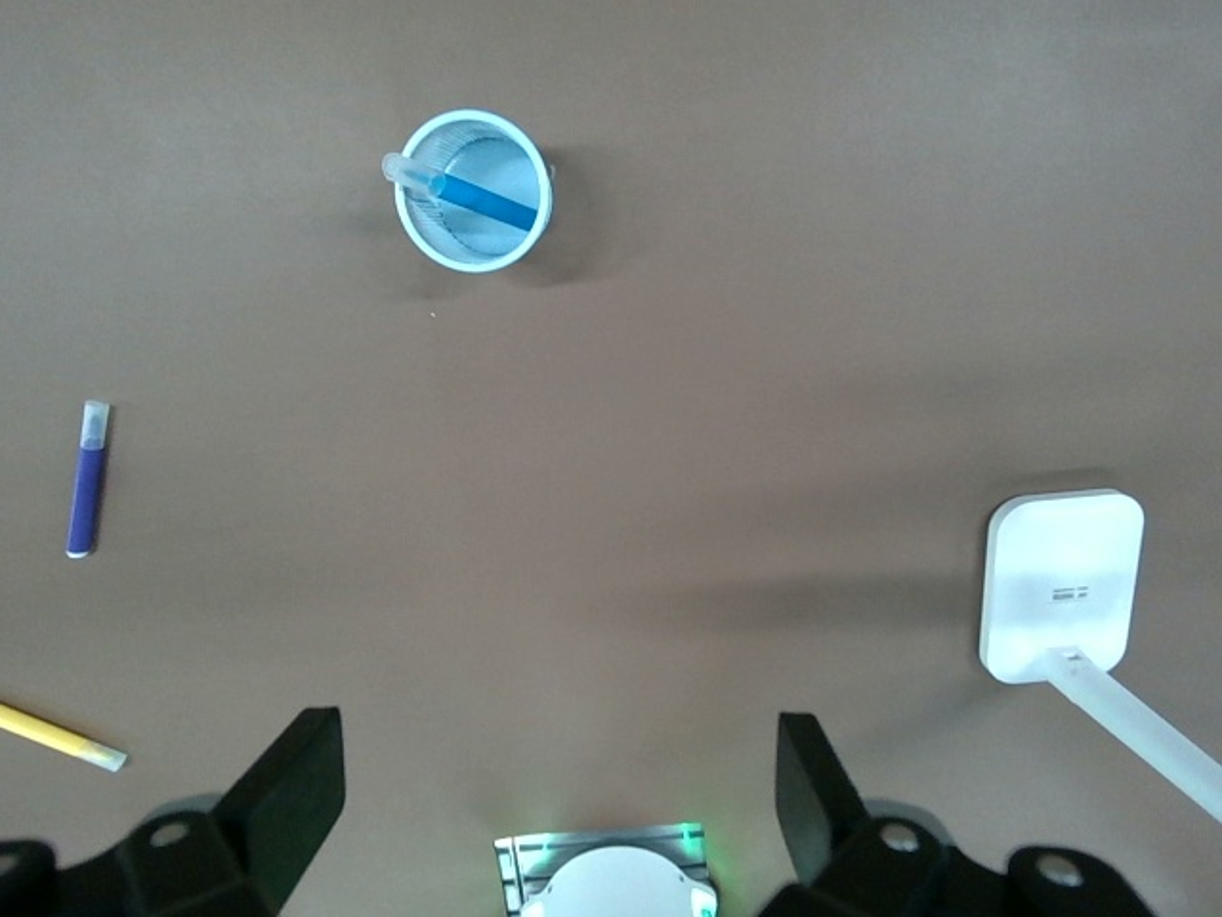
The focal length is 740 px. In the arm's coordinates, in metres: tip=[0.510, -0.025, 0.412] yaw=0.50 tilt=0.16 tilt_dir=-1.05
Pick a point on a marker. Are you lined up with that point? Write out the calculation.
Marker: at (485, 201)
Spot straight below the gripper: (593, 393)
Error right in the image: about -0.065 m
Error up in the image: about 0.136 m
Image right, in the arm's axes = (cos(yaw), sin(yaw)) = (cos(0.50), sin(0.50)) = (0.878, 0.479)
Image up, in the arm's axes = (-sin(yaw), cos(yaw)) = (-0.479, 0.878)
Move = error right * image right + error up * image up = -0.065 * (0.878, 0.479) + 0.136 * (-0.479, 0.878) = (-0.122, 0.088) m
Goal = tip + move = (0.510, -0.025) + (-0.122, 0.088) = (0.388, 0.063) m
Distance to move = sqrt((-0.122)^2 + 0.088^2) = 0.150 m
Lined up (within 0.02 m)? 0.150 >= 0.02, so no
